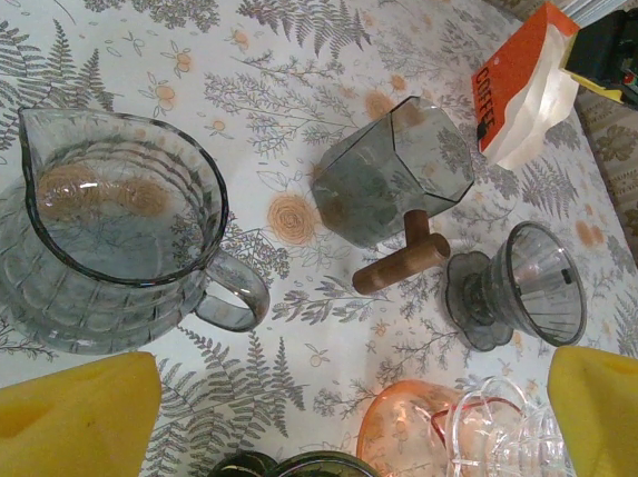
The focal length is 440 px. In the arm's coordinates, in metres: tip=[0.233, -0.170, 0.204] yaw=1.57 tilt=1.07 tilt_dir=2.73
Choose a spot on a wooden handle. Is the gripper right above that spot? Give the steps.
Wooden handle: pixel (400, 265)
Going straight down, the gripper lands at: (146, 410)
Error right in the picture ≈ 0.129 m
Error up in the picture ≈ 0.089 m
Picture right, in the arm's axes = (cos(yaw), sin(yaw)) = (cos(1.57), sin(1.57)) = (0.001, 1.000)
Picture up, in the arm's axes = (-sin(yaw), cos(yaw)) = (-1.000, 0.001)
Move = error right · picture right + error up · picture up = 0.129 · (0.001, 1.000) + 0.089 · (-1.000, 0.001) = (-0.089, 0.129) m
Goal = tip + move = (0.233, -0.170) + (-0.089, 0.129) = (0.144, -0.041) m
Distance to move = √((-0.089)² + 0.129²) = 0.157 m
Lined up (within 0.02 m)? 0.157 ≥ 0.02, so no
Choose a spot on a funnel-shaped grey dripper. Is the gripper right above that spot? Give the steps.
Funnel-shaped grey dripper: pixel (531, 294)
Going straight down, the gripper lands at: (146, 410)
Error right in the picture ≈ 0.311 m
Error up in the picture ≈ 0.103 m
Picture right, in the arm's axes = (cos(yaw), sin(yaw)) = (cos(1.57), sin(1.57)) = (0.001, 1.000)
Picture up, in the arm's axes = (-sin(yaw), cos(yaw)) = (-1.000, 0.001)
Move = error right · picture right + error up · picture up = 0.311 · (0.001, 1.000) + 0.103 · (-1.000, 0.001) = (-0.103, 0.311) m
Goal = tip + move = (0.233, -0.170) + (-0.103, 0.311) = (0.130, 0.141) m
Distance to move = √((-0.103)² + 0.311²) = 0.328 m
Lined up (within 0.02 m)? 0.328 ≥ 0.02, so no
